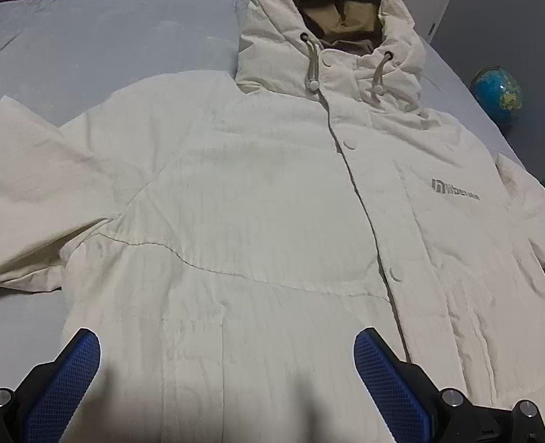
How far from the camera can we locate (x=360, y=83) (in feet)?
1.148

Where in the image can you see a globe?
(498, 93)

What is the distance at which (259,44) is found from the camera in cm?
33.7

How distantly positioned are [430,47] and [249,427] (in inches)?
43.11

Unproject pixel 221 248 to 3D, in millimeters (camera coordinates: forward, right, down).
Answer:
(209, -34, 18)

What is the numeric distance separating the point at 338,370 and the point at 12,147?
0.964 feet

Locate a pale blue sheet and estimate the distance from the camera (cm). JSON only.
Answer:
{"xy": [75, 34], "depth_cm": 43.3}

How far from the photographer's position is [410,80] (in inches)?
14.21

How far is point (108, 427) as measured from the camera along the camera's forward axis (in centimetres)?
10.8

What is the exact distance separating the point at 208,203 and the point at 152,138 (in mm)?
81

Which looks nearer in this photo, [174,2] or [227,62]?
[227,62]

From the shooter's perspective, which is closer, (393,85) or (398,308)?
(398,308)

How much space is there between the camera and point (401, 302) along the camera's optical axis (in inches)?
8.70

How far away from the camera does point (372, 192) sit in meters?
0.285

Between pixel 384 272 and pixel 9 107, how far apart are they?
0.359 meters

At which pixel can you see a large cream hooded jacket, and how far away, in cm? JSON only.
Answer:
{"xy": [254, 197], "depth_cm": 24.5}

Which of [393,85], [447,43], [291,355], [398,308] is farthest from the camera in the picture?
[447,43]

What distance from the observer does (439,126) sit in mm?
392

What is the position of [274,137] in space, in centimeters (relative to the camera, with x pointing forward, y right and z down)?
(29.0, 0.3, -7.9)

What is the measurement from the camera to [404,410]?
7.0 cm
